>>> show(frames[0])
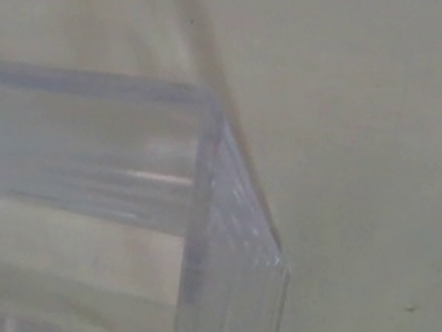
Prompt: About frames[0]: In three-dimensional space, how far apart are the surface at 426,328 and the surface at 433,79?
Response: I get 47 mm.

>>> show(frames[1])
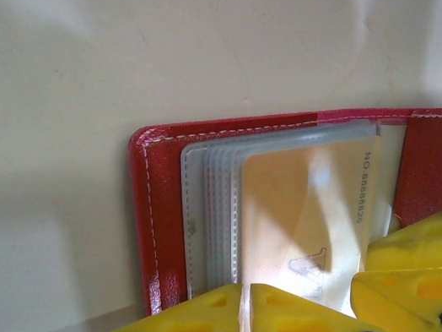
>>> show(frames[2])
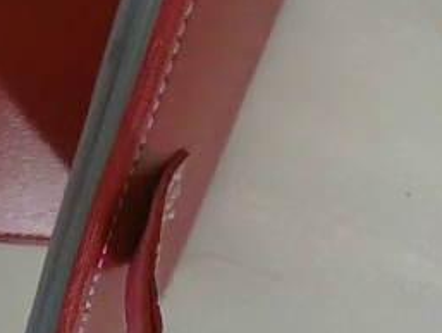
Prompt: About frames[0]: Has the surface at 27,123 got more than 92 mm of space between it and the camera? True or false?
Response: true

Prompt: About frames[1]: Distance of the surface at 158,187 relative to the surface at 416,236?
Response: ~94 mm

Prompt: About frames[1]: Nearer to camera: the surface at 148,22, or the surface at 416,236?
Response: The surface at 148,22, it seems.

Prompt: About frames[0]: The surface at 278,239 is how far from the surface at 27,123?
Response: It's about 63 mm.

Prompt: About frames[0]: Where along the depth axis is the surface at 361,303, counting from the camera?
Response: Maybe 119 mm.

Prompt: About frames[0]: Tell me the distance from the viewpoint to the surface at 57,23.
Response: Around 140 mm.

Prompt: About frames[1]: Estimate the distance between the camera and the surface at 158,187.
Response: About 78 mm from the camera.

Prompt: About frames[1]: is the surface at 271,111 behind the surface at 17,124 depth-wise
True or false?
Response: true

